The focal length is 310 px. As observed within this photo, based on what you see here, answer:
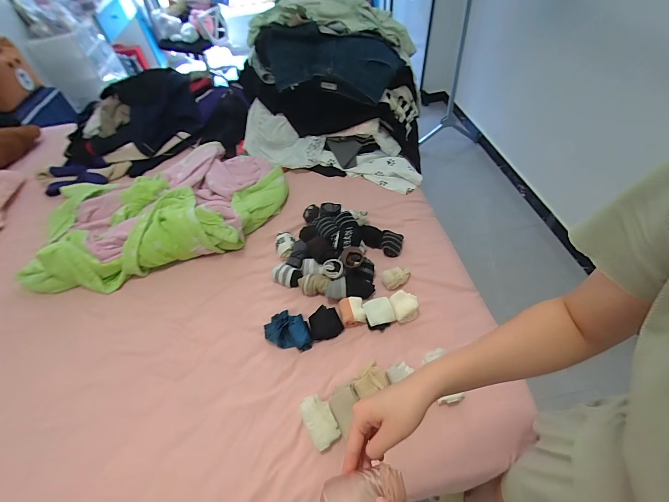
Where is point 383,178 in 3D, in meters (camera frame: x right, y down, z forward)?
(0.179, -0.268, 1.142)

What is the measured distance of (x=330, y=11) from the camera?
105.9 cm

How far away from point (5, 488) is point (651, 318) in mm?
1127

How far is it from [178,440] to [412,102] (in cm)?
135.7

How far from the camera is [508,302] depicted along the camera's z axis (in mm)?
1574

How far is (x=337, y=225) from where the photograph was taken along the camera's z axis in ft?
3.010

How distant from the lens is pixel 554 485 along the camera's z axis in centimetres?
45.5

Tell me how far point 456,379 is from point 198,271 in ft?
2.689

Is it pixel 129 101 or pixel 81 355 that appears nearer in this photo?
pixel 81 355

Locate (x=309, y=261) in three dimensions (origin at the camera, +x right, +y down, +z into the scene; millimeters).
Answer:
(-72, 32, 904)

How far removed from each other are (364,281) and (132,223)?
74.6 centimetres

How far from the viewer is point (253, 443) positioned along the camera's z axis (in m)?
0.676

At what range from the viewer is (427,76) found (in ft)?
7.711

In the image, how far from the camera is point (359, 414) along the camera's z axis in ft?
1.109

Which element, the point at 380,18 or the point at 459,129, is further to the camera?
the point at 459,129

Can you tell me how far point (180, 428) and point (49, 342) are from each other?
511 millimetres

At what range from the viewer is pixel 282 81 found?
109.6cm

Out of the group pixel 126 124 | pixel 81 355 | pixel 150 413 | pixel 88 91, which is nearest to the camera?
pixel 150 413

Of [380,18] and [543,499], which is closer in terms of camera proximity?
[543,499]

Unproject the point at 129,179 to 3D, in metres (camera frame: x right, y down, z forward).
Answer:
(-0.858, -0.301, 1.299)

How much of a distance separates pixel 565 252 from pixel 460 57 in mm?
1183

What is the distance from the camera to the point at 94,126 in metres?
1.276

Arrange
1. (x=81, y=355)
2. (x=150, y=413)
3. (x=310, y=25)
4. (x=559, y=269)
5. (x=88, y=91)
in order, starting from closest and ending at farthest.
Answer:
(x=150, y=413)
(x=81, y=355)
(x=310, y=25)
(x=559, y=269)
(x=88, y=91)
